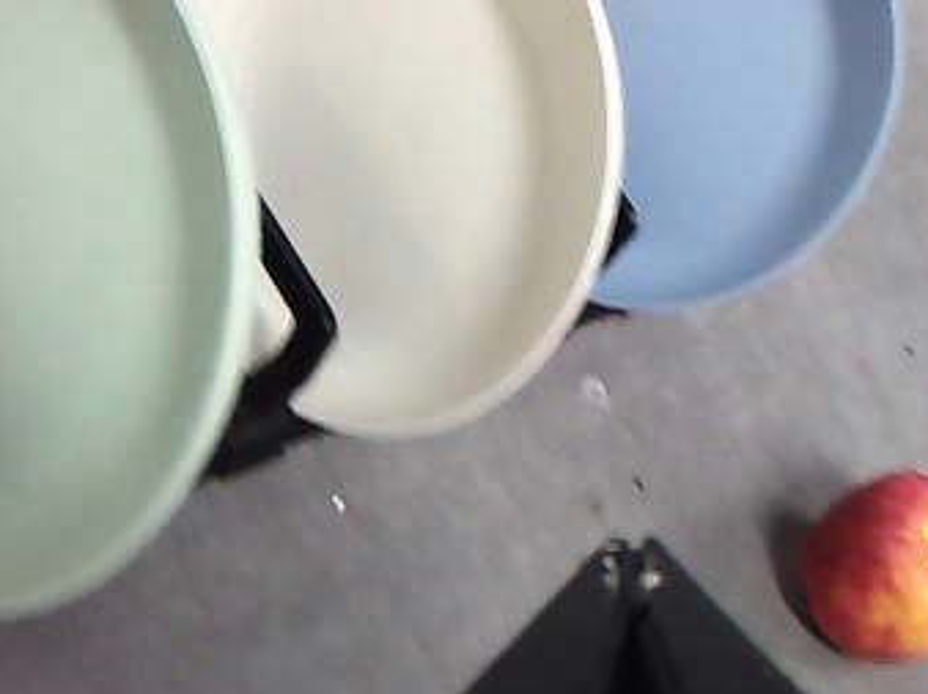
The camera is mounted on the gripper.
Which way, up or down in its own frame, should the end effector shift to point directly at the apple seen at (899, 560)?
Go down.
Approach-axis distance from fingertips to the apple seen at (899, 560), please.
Approx. 30.7 centimetres.
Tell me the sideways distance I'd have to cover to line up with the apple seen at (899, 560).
That's 10.5 centimetres right.
